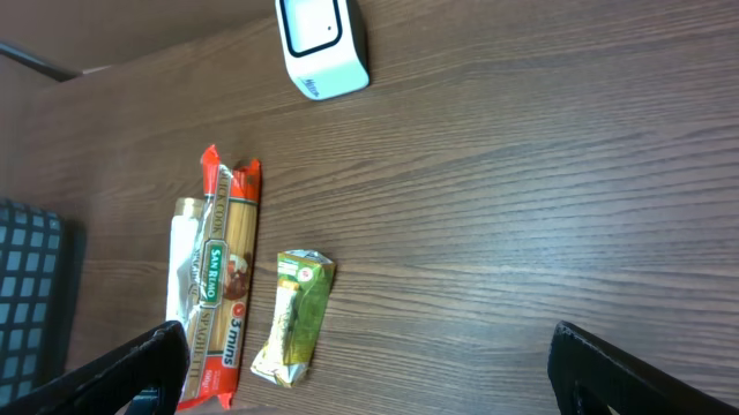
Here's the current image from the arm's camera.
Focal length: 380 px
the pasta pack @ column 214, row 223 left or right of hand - Left
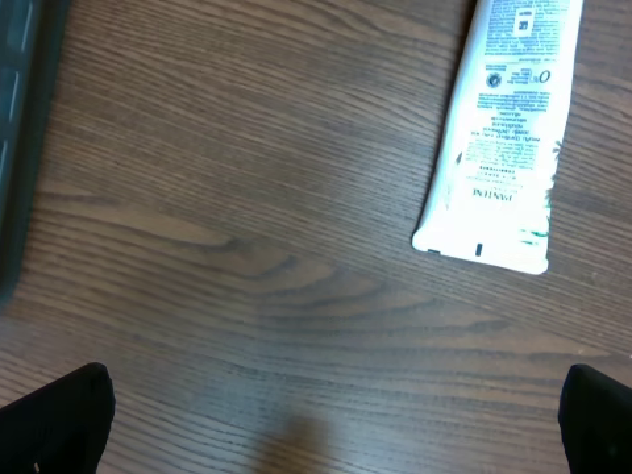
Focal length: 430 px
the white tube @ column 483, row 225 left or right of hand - Right
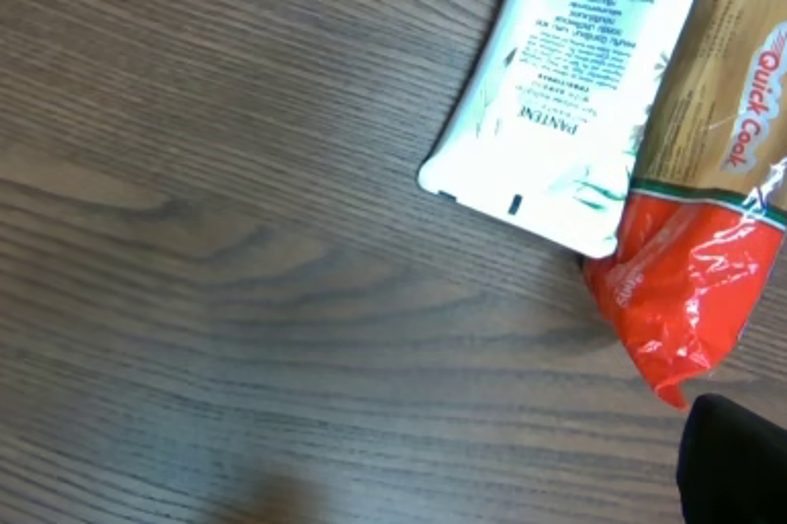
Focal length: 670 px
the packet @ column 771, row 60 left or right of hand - Right
